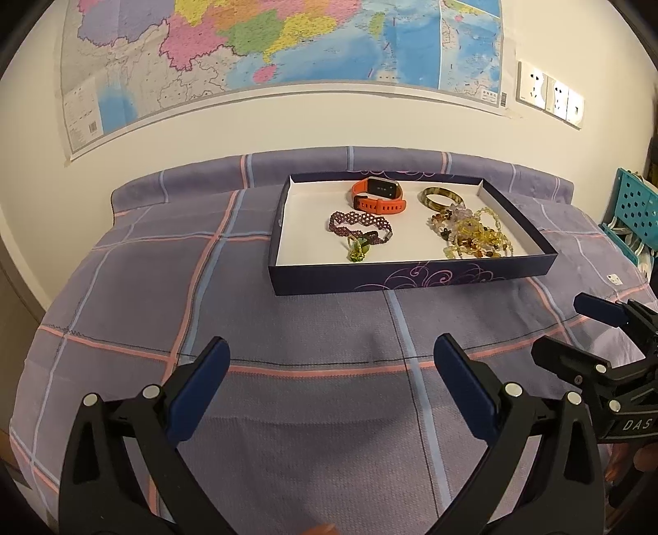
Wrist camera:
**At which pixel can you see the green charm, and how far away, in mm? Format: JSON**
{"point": [358, 249], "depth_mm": 238}

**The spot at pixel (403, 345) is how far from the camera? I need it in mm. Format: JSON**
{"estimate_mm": 168}

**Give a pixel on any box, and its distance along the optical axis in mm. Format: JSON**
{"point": [411, 276], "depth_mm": 197}

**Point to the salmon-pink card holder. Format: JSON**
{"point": null}

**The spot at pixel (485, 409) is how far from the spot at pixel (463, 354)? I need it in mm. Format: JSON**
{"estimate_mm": 28}

